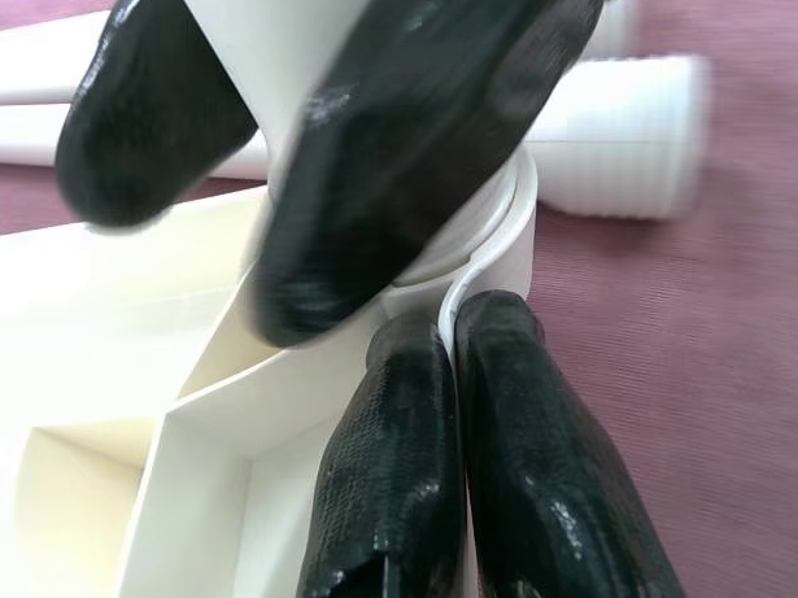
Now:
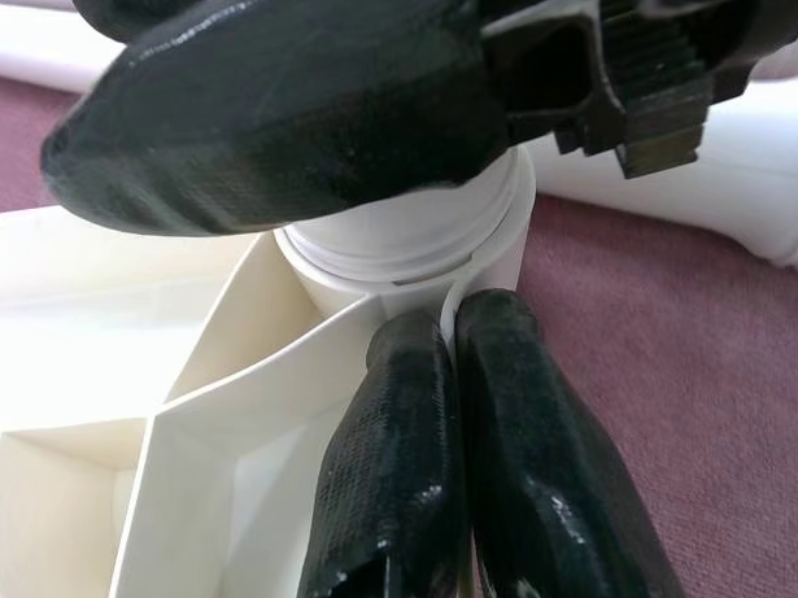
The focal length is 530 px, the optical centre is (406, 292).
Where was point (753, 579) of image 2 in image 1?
hidden
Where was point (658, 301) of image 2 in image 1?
hidden
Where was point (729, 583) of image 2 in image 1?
hidden
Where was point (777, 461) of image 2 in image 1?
hidden
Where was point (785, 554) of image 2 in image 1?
hidden
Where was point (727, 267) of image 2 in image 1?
hidden
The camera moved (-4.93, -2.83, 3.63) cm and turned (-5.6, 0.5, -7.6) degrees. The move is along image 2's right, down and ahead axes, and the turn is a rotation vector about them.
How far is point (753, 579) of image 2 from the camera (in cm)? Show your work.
Match in image 1: hidden, so can't triangulate
Depth by eye ≈ 11.0 cm
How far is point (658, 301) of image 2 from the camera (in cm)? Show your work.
Match in image 1: hidden, so can't triangulate
Depth by eye ≈ 14.4 cm
